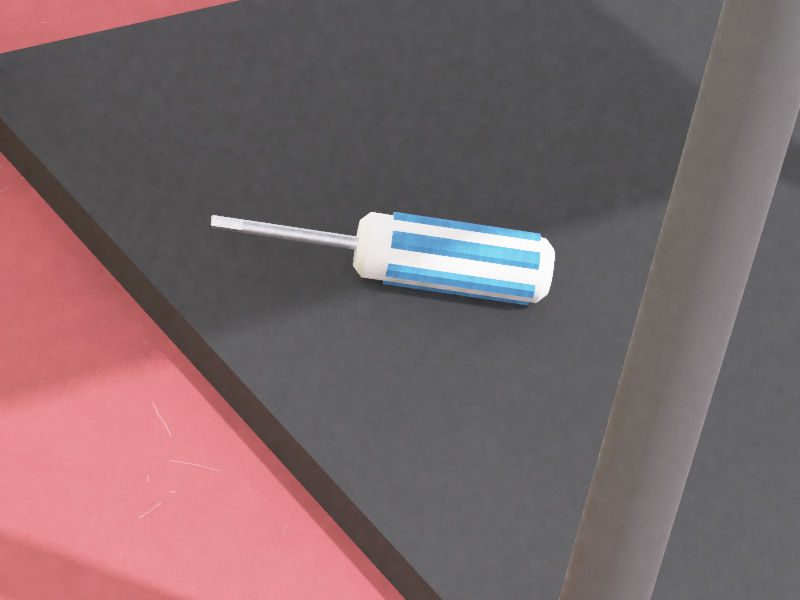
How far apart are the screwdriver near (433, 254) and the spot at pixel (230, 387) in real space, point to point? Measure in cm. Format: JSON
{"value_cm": 7.9}

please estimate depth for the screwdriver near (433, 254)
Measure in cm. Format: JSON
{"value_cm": 84.1}

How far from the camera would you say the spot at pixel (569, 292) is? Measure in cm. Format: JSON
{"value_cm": 86.6}

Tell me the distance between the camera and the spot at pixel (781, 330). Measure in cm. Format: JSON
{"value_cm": 86.9}

